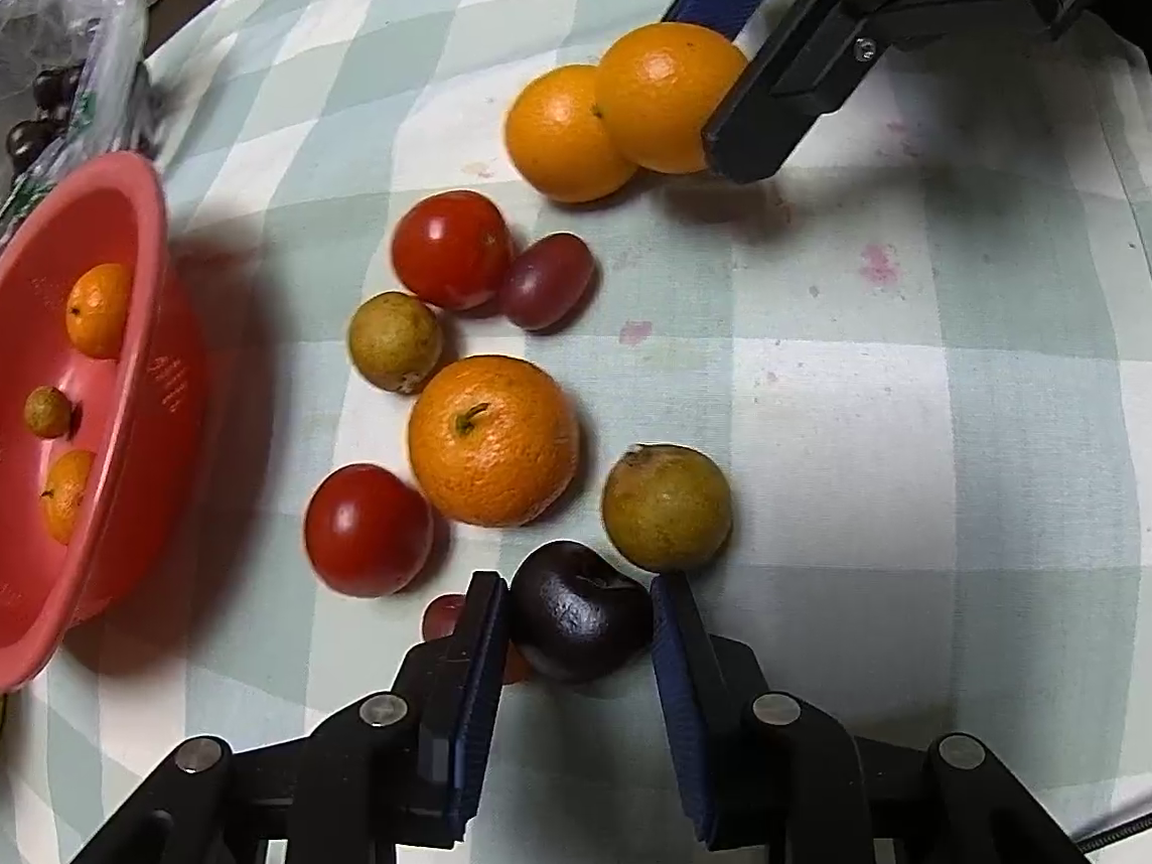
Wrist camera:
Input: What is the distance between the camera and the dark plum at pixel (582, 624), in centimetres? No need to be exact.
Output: Approximately 12 centimetres.
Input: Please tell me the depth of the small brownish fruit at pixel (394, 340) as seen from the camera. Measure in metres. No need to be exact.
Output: Approximately 0.15 metres.
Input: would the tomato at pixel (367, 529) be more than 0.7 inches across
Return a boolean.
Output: True
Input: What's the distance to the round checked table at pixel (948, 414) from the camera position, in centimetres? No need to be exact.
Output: Approximately 13 centimetres.
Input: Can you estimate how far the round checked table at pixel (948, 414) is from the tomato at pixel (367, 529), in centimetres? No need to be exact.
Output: Approximately 14 centimetres.
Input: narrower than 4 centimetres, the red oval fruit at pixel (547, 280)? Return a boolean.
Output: True
